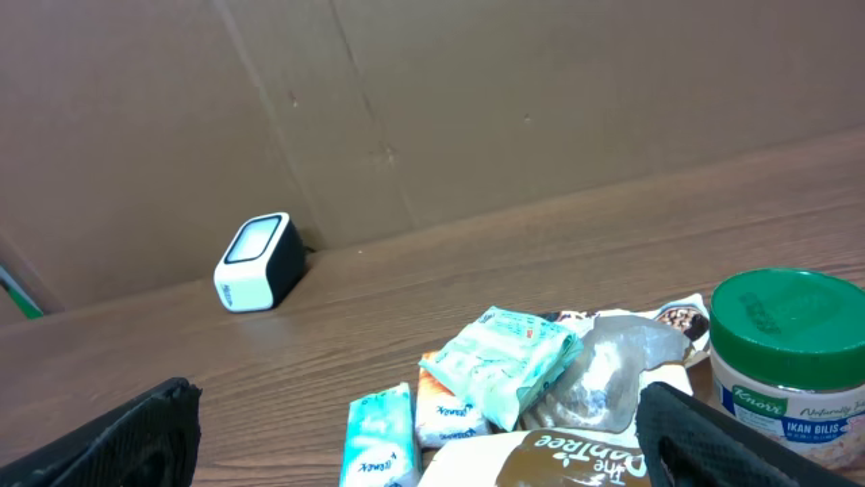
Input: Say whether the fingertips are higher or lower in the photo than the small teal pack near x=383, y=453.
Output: higher
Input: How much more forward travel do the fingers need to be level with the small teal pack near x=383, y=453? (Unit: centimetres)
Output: 13.0 centimetres
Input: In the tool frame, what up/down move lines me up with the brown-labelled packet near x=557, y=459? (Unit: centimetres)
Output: 10.1 centimetres down
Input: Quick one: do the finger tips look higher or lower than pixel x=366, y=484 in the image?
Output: higher
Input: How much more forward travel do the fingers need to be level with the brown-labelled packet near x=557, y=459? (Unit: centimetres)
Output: 6.8 centimetres
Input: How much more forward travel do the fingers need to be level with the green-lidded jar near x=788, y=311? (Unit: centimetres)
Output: 10.7 centimetres
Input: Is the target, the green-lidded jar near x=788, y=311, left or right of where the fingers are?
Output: right
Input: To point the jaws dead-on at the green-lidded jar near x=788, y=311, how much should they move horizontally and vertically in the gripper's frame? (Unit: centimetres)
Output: 17.4 centimetres right / 4.7 centimetres down
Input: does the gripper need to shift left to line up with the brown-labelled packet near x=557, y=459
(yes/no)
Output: no
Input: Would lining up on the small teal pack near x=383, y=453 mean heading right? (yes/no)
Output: no
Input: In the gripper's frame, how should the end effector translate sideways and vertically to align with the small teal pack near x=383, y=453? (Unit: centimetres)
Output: 3.0 centimetres left / 17.3 centimetres down
